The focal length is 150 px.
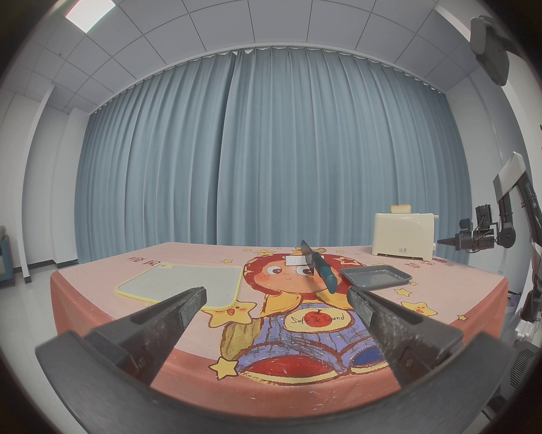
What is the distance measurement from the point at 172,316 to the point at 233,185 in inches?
47.34

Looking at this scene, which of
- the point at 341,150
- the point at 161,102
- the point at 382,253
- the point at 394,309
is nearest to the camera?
the point at 394,309

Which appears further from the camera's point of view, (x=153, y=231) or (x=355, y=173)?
(x=153, y=231)

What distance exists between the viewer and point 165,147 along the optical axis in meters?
1.217

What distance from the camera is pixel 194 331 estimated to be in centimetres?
15.3

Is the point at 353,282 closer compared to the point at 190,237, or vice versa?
the point at 353,282

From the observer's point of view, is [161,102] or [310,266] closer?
[310,266]

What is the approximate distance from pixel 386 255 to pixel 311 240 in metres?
0.705

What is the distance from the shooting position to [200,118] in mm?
1188

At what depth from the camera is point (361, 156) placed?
1.124 m

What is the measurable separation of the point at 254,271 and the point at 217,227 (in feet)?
2.807

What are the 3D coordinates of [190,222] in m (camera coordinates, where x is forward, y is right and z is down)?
(1.196, -0.691, 0.050)

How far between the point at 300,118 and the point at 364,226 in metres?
1.084

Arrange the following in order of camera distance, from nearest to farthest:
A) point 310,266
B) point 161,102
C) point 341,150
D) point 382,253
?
point 310,266 < point 382,253 < point 341,150 < point 161,102

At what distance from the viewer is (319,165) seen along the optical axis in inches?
44.95

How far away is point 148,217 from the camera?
124.8cm

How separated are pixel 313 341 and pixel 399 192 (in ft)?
5.006

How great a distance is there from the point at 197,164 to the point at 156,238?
0.817 metres

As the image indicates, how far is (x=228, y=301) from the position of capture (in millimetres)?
230

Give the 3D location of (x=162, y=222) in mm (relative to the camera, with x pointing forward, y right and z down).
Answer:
(1239, -1038, 52)

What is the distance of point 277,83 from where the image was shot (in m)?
1.165

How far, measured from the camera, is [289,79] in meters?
1.159

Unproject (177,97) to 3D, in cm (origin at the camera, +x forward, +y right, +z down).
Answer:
(121.6, -104.5, -132.8)
